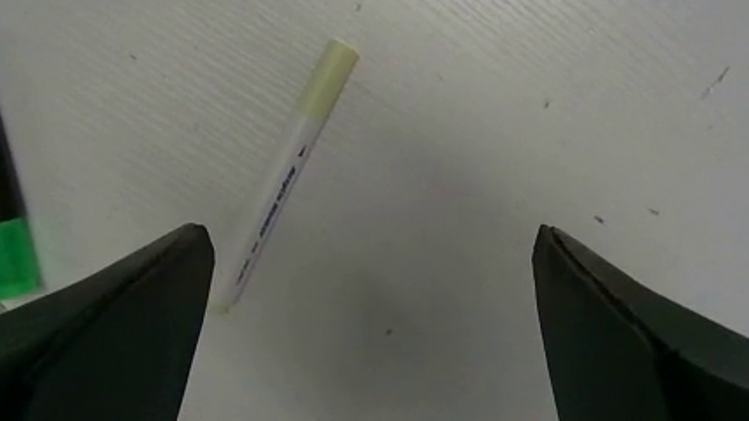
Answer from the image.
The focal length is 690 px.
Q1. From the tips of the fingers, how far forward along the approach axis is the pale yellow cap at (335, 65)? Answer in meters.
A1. ~0.118 m

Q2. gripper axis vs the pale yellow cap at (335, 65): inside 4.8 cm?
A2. no

